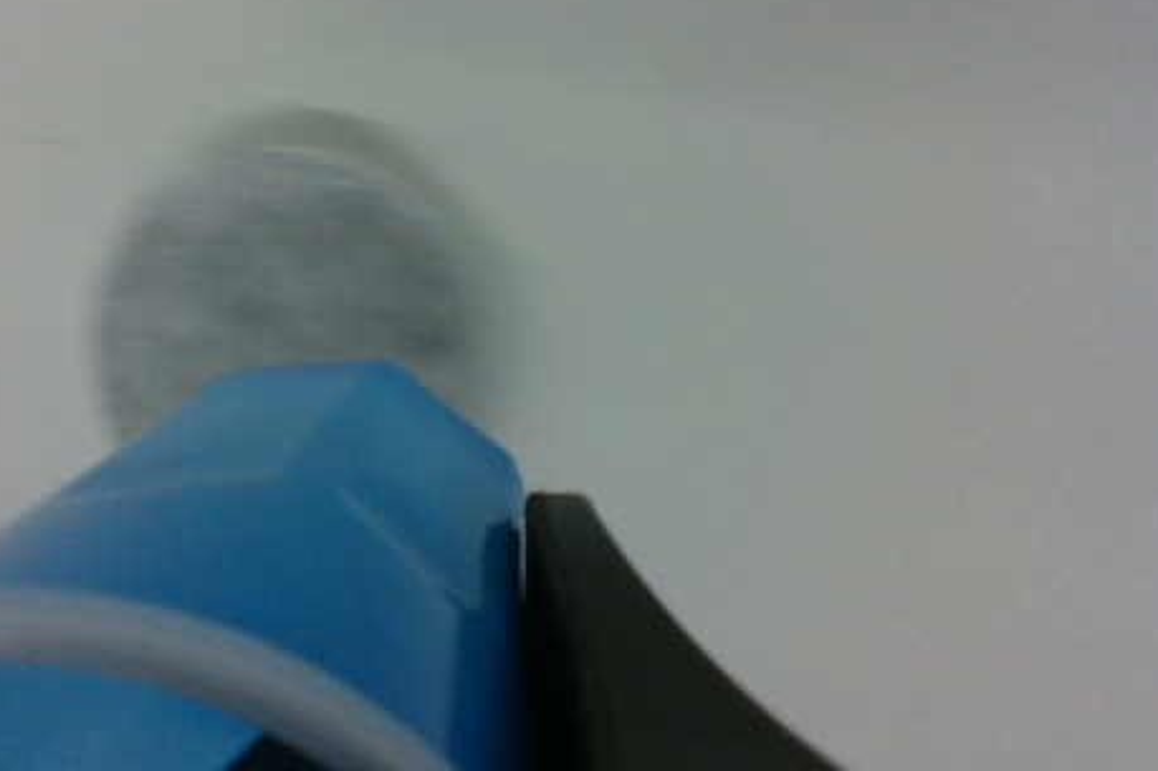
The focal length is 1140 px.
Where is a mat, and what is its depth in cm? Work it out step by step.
Pixel: (289, 264)
Opposite edges: (103, 282), (491, 251)
Size in the image = sqrt((491 - 103)**2 + (282 - 251)**2) = 389 px
Real size ~ 8.0 cm
Distance = focal length * real size / size in the image = 1140 * 8.0 / 389 = 23.4 cm
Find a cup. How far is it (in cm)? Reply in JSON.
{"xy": [238, 557], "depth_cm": 16.7}
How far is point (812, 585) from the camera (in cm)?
21.5
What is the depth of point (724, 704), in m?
0.079
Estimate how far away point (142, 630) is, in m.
0.138
